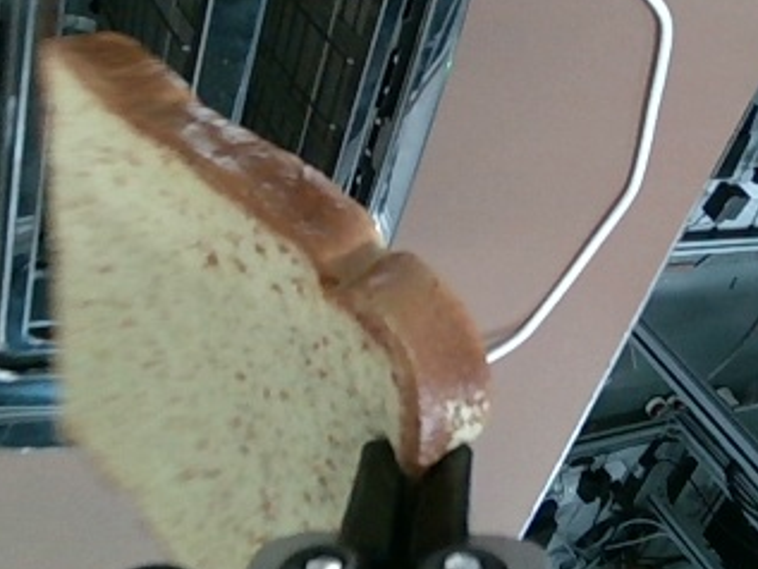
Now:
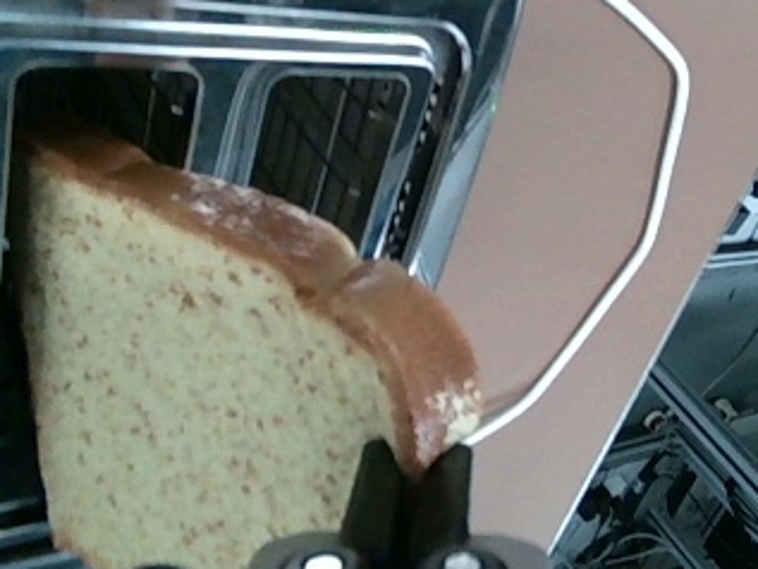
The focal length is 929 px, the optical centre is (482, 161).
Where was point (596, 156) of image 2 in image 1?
[584, 98]
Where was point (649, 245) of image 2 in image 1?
[635, 189]
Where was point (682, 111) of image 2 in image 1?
[666, 58]
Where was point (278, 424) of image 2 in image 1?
moved
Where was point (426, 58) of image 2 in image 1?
out of view
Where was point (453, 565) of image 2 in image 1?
on the gripper
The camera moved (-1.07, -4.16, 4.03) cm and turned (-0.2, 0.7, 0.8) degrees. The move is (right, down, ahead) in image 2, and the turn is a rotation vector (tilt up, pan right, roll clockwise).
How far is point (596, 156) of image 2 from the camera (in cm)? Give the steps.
In image 1: (584, 98)
Lens distortion: small
Without the rotation = (584, 98) rotated by (0.2, -0.7, -0.8) degrees = (572, 93)
Shift in y = 93 - 156 = -63 px
Pixels from centre = 93 - 161 = -68 px
Depth = (focal length · move down - pixels from centre · move ahead) / shift = (929 · (-4.16) - (-68) · 4.03) / (-63) = (-3864.64 - (-274.04)) / (-63) = -3590.6 / (-63) = 57.0 cm
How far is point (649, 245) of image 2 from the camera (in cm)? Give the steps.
In image 1: (635, 189)
Lens distortion: small
Without the rotation = (635, 189) rotated by (0.2, -0.7, -0.8) degrees = (624, 184)
Shift in y = 184 - 245 = -61 px
Pixels from centre = 184 - 161 = 23 px
Depth = (focal length · move down - pixels from centre · move ahead) / shift = (929 · (-4.16) - 23 · 4.03) / (-61) = (-3864.64 - 92.69) / (-61) = -3957.33 / (-61) = 64.9 cm
